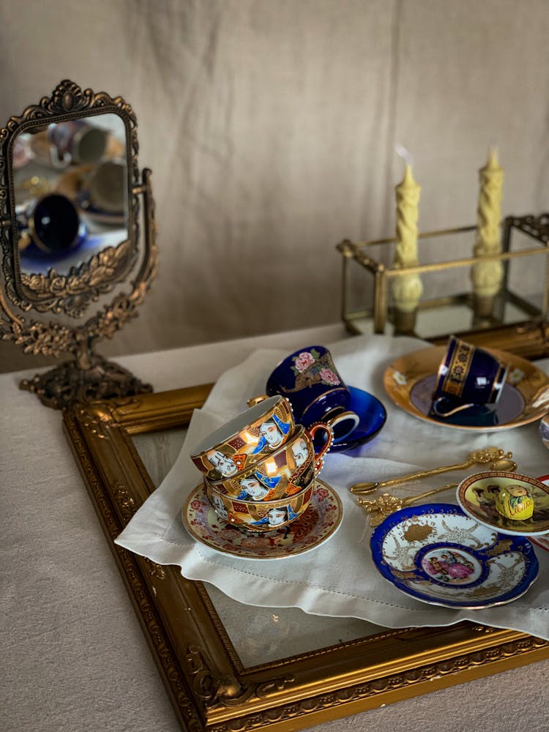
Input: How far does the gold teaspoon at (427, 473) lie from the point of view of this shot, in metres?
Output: It's 1.022 m away.
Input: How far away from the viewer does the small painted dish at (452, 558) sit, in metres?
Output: Roughly 0.928 m.
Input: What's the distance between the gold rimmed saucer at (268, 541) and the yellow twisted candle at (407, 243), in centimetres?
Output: Straight line: 39.7 cm.
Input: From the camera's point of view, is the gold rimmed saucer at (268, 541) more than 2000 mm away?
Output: no
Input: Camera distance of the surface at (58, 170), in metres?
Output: I'd estimate 1.568 m.
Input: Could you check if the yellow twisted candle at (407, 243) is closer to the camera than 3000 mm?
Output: yes
